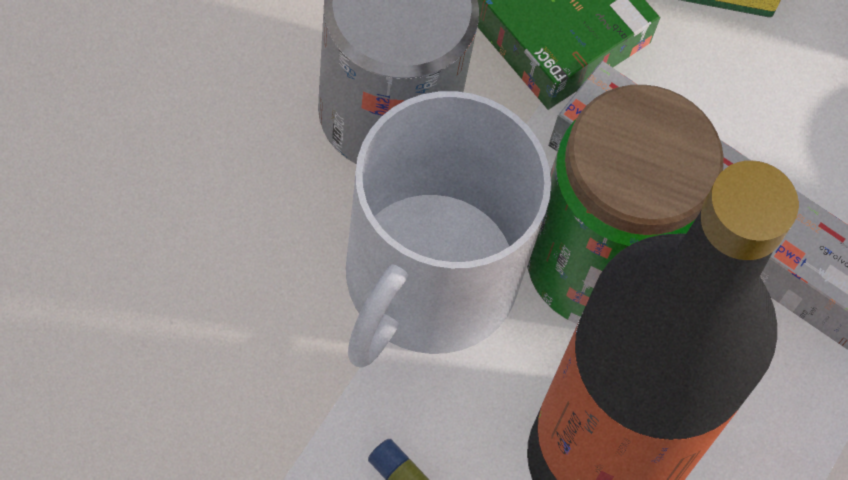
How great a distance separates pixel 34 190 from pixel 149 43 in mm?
103

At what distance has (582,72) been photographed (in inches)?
37.22

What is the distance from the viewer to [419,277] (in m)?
0.814

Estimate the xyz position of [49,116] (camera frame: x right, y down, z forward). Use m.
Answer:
(-0.195, -0.064, 0.936)

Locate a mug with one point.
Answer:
(442, 208)

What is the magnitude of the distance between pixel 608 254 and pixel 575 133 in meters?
0.059

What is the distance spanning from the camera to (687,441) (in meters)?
0.738

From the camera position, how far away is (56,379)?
2.885ft

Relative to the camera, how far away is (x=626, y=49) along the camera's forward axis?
963 millimetres

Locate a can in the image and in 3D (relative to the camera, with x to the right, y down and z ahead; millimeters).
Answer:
(388,60), at (-17, -84, 839)

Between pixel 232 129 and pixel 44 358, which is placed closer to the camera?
pixel 44 358

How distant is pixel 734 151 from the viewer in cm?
91.8

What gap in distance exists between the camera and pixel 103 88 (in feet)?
3.100

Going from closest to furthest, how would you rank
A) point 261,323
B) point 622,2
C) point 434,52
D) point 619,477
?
point 619,477 < point 434,52 < point 261,323 < point 622,2

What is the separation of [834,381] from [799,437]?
0.119 ft

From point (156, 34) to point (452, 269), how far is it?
0.836 feet

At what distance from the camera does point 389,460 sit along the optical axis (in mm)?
860

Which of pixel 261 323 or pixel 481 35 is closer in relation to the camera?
pixel 261 323

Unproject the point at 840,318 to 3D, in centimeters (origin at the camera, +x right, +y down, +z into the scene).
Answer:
(20.8, 3.9, 89.8)
